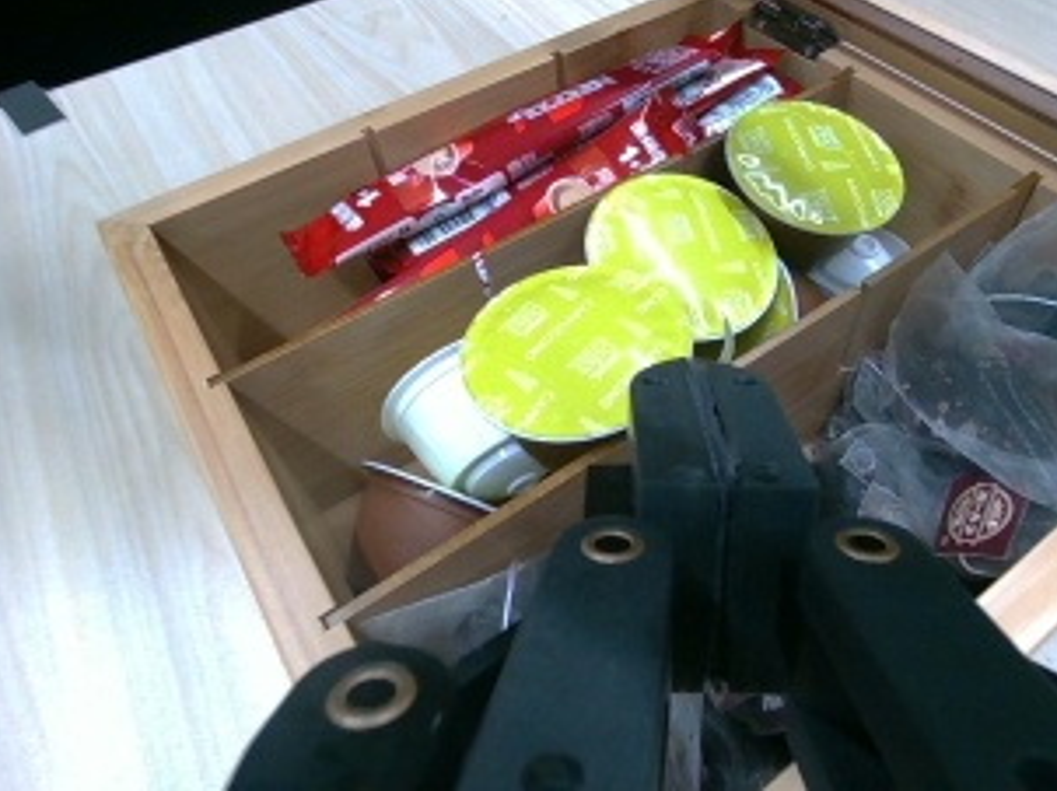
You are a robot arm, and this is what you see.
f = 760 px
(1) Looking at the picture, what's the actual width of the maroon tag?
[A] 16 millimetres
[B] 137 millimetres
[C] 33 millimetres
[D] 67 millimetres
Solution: [A] 16 millimetres
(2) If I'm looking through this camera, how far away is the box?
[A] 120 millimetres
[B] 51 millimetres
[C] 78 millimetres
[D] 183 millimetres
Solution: [D] 183 millimetres
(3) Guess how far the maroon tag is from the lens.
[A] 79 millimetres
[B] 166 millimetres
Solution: [B] 166 millimetres
